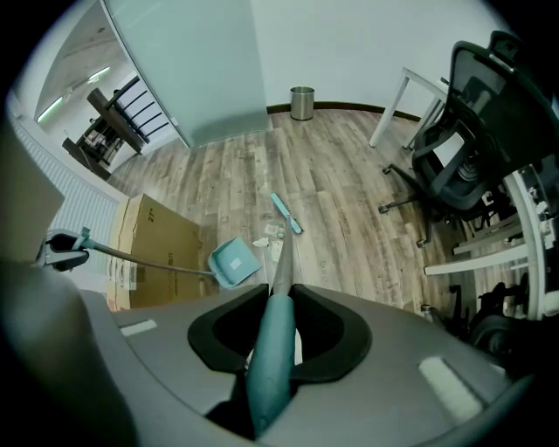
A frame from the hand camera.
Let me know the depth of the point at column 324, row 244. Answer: about 732 millimeters
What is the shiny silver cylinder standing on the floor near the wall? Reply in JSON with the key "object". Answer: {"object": "trash can"}
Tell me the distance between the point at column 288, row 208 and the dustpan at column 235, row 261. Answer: about 455 millimeters
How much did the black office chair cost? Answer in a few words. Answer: Can't tell from the photo.
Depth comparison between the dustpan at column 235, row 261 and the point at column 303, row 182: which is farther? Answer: the point at column 303, row 182
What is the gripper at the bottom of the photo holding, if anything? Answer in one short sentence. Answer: It is holding a long teal and grey handle.
